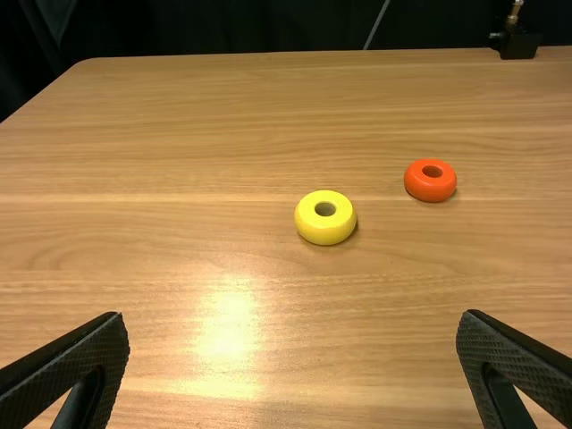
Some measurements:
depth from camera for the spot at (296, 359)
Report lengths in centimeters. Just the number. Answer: 20.9
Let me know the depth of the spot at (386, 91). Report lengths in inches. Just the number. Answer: 17.8
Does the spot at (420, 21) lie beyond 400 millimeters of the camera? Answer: yes
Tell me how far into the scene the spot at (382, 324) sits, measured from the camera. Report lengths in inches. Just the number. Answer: 8.8
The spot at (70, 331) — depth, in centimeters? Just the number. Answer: 23.0
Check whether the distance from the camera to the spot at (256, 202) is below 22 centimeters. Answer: no
